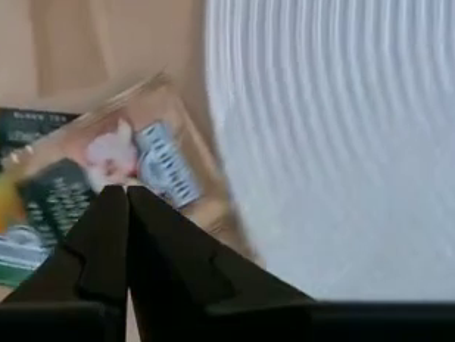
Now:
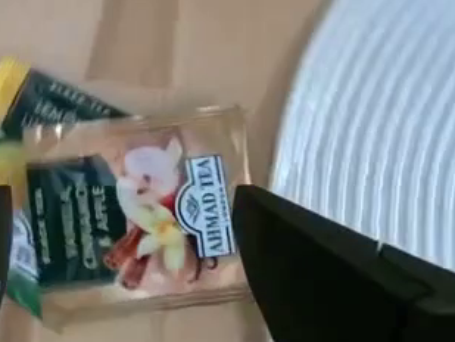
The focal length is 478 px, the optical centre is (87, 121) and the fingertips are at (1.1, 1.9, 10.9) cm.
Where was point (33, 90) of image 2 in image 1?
[2, 124]
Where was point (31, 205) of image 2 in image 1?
[28, 217]
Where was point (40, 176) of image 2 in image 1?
[28, 191]
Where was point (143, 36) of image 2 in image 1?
[73, 45]
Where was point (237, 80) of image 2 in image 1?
[161, 47]
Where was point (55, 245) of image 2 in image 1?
[59, 239]
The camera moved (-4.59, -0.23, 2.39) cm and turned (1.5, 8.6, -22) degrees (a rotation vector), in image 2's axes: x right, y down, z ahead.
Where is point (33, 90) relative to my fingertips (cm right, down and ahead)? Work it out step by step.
In image 1: (2, 124)
Lens distortion: small
With the camera's turn undone = (2, 124) rotated by (-1.5, -8.6, 22) degrees = (-70, 89)
Shift in x = -70 - 33 = -103 px
Pixels from centre = -70 - 87 = -157 px
Depth = (focal length × move right - pixels from centre × move ahead) / shift = (478 × (-4.59) - (-157) × 2.39) / (-103) = (-2194.02 - (-375.23)) / (-103) = -1818.79 / (-103) = 17.7 cm
Right of the camera = (x - centre x) × depth / focal length = (33 - 87) × 17.7 / 478 = -2.0 cm
Down from the camera = (y - centre y) × depth / focal length = (90 - 121) × 17.7 / 478 = -1.1 cm
From the fingertips = (right, down, depth) - fingertips = (-2.0, -1.1, 17.7) - (1.1, 1.9, 10.9) = (-3.1, -3.0, 6.8) cm
Is that point where the fingertips would close? no
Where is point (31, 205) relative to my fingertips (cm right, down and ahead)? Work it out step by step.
In image 1: (28, 217)
Lens distortion: small
With the camera's turn undone = (28, 217) rotated by (-1.5, -8.6, 22) degrees = (-81, 189)
Shift in x = -81 - 31 = -112 px
Pixels from centre = -81 - 87 = -168 px
Depth = (focal length × move right - pixels from centre × move ahead) / shift = (478 × (-4.59) - (-168) × 2.39) / (-112) = (-2194.02 - (-401.52)) / (-112) = -1792.5 / (-112) = 16.0 cm
Right of the camera = (x - centre x) × depth / focal length = (31 - 87) × 16.0 / 478 = -1.9 cm
Down from the camera = (y - centre y) × depth / focal length = (205 - 121) × 16.0 / 478 = 2.8 cm
From the fingertips = (right, down, depth) - fingertips = (-1.9, 2.8, 16.0) - (1.1, 1.9, 10.9) = (-3.0, 0.9, 5.1) cm
Is that point where the fingertips would close? no
